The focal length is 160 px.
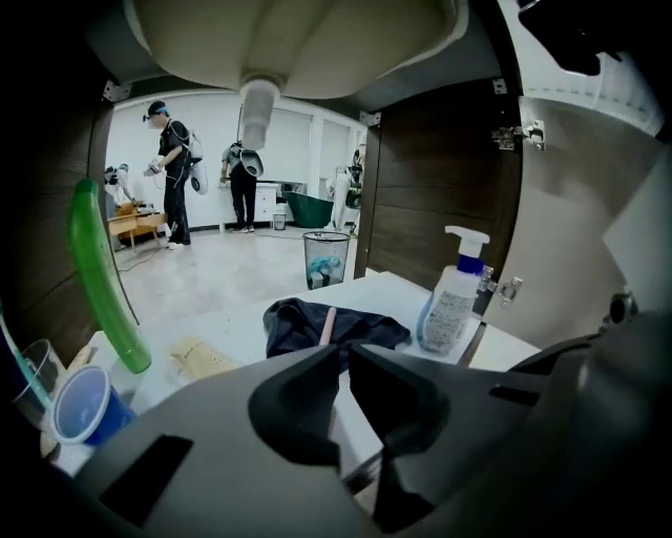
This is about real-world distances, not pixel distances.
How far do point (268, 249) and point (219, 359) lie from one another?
1442mm

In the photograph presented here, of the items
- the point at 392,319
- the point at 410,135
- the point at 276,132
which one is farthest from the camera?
the point at 276,132

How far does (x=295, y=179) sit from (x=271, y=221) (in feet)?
4.214

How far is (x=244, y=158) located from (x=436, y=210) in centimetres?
250.4

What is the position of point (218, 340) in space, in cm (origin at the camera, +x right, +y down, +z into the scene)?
(-16.6, 10.0, 17.9)

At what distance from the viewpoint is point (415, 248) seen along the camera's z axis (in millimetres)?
396

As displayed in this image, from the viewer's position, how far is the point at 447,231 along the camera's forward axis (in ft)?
0.549

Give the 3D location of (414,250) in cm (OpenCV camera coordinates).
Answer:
(20.0, -4.8, 39.8)

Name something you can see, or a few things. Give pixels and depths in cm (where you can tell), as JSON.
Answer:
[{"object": "blue collar", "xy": [469, 264], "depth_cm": 14.9}, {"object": "basin underside", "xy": [303, 42]}, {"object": "pink stick", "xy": [327, 323], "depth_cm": 20.6}, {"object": "dark cloth", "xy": [290, 321], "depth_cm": 19.8}]

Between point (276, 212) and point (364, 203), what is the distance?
2.593m

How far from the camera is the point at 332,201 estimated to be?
297.0 centimetres

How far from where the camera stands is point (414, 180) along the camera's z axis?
14.09 inches

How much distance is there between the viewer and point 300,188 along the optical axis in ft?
11.022

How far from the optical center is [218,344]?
174 mm

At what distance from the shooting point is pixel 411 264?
414 millimetres

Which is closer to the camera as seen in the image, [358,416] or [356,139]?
[358,416]

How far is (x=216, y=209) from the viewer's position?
7.200 feet

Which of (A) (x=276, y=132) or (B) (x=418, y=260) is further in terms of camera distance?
(A) (x=276, y=132)
